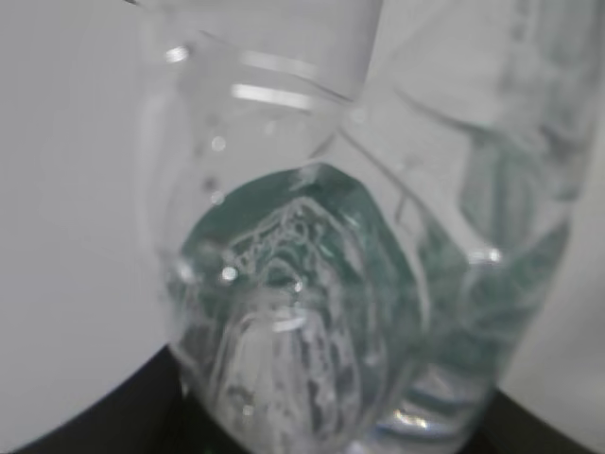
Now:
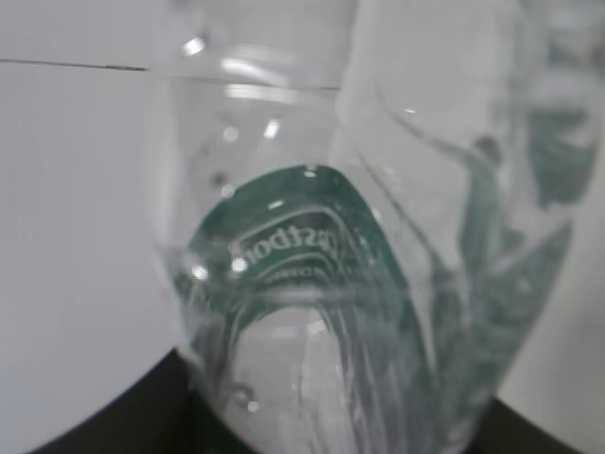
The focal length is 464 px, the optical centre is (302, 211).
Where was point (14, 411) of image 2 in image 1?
out of view
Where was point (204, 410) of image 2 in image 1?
on the gripper
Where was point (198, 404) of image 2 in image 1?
on the gripper
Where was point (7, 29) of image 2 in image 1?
out of view
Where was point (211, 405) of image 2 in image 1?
on the gripper
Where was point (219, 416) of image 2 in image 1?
on the gripper
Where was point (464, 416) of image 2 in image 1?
on the gripper
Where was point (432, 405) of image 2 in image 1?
on the gripper
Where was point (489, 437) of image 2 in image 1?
on the gripper
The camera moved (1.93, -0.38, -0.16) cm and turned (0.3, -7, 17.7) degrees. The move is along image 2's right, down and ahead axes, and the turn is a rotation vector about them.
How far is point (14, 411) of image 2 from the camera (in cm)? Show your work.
In image 1: out of view, so can't triangulate
Depth by eye ≈ 32.2 cm
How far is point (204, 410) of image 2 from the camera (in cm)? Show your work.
In image 1: it moves with the camera, so can't triangulate
Depth by eye ≈ 7.7 cm
